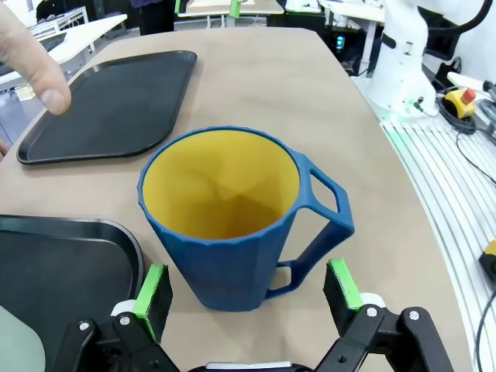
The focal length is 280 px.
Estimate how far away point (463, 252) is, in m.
0.371
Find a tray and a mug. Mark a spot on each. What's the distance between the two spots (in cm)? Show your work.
Tray: at (122, 112), depth ≈ 38.9 cm
Mug: at (222, 191), depth ≈ 18.3 cm
Difference in the image plane ≈ 21.2 cm
Depth difference = 38.9 − 18.3 = 20.6 cm
Straight-line distance = √(difference in the image plane² + depth difference²) = √(21.2² + 20.6²) = 29.6 cm
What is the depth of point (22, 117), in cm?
218.6
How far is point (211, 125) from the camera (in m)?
0.361
